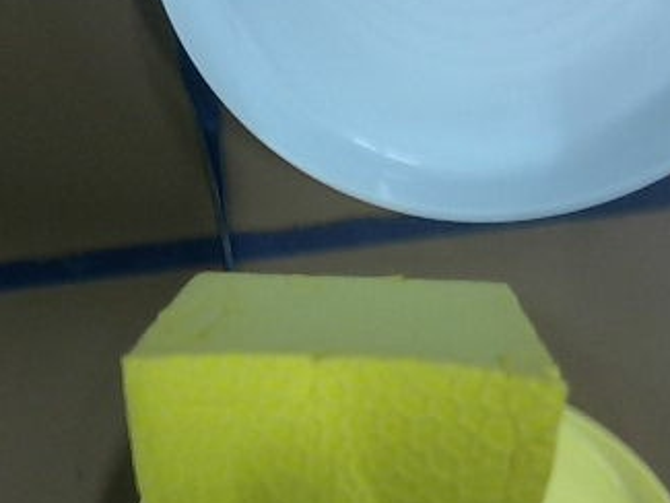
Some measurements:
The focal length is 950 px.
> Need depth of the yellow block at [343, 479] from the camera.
Looking through the camera, the yellow block at [343, 479] is about 13.7 centimeters away.
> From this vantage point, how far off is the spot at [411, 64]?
In camera coordinates, the spot at [411, 64] has a depth of 28.0 centimeters.
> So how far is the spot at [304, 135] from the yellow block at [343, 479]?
The straight-line distance between the spot at [304, 135] and the yellow block at [343, 479] is 16.1 centimeters.
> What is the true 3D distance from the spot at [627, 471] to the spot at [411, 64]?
distance from the spot at [627, 471] to the spot at [411, 64] is roughly 14.4 centimeters
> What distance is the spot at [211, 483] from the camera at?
The spot at [211, 483] lies at roughly 13.8 centimeters from the camera.
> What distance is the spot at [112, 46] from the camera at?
The distance between the lens and the spot at [112, 46] is 28.7 centimeters.
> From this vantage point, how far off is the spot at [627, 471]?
Looking through the camera, the spot at [627, 471] is about 30.6 centimeters away.
